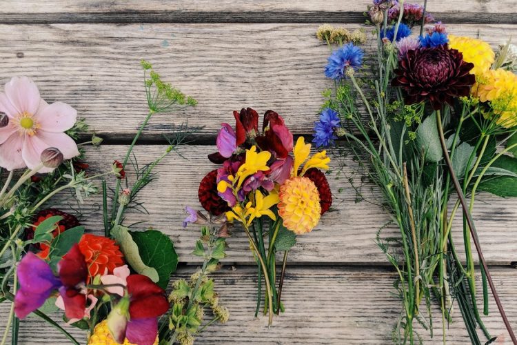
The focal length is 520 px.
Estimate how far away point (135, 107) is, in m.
0.598
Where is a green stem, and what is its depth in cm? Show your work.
Location: (127, 159)
Opposite edges: (111, 217), (149, 110)
Apparent size = √((149 - 111)² + (217 - 110)²) = 114 px
True size ≈ 12.1 cm
Distance from the camera = focal length · true size / apparent size = 520 · 12.1 / 114 = 55.2 cm
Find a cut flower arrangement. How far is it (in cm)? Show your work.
Location: (267, 192)
Opposite edges: (252, 110), (271, 323)
Apparent size = √((271 - 252)² + (323 - 110)²) = 214 px
True size ≈ 21.2 cm
Distance from the camera = focal length · true size / apparent size = 520 · 21.2 / 214 = 51.5 cm
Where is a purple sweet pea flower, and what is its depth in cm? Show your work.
Location: (34, 284)
Opposite edges: (22, 318), (40, 259)
Apparent size = √((40 - 22)² + (318 - 259)²) = 62 px
True size ≈ 4.7 cm
Distance from the camera = focal length · true size / apparent size = 520 · 4.7 / 62 = 39.4 cm
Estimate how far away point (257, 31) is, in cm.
61.1
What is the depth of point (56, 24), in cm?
60.9
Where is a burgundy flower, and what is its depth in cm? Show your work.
Location: (433, 76)
Opposite edges: (391, 81), (473, 76)
Apparent size = √((473 - 391)² + (81 - 76)²) = 82 px
True size ≈ 8.0 cm
Distance from the camera = focal length · true size / apparent size = 520 · 8.0 / 82 = 50.7 cm
